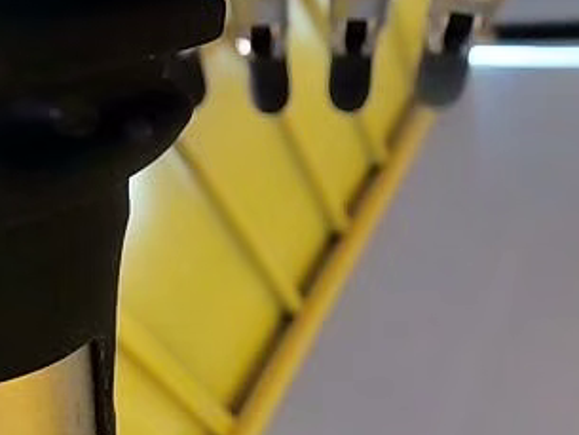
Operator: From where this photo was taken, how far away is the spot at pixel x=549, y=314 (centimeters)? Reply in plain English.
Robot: From the lens, the spot at pixel x=549, y=314 is about 108.9 cm away.
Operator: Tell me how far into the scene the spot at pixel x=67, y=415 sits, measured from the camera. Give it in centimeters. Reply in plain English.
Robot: The estimated depth of the spot at pixel x=67, y=415 from the camera is 8.7 cm.
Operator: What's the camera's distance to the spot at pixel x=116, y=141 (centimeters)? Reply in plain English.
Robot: The distance between the camera and the spot at pixel x=116, y=141 comes out to 6.5 cm.
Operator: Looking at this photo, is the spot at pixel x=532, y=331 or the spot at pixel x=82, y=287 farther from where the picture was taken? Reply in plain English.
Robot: Between the spot at pixel x=532, y=331 and the spot at pixel x=82, y=287, the more distant from the lens is the spot at pixel x=532, y=331.
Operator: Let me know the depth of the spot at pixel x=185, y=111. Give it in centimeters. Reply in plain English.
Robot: The z-distance from the camera to the spot at pixel x=185, y=111 is 7.6 cm.
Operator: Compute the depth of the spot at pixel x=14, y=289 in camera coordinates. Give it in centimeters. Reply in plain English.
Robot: The depth of the spot at pixel x=14, y=289 is 7.1 cm.
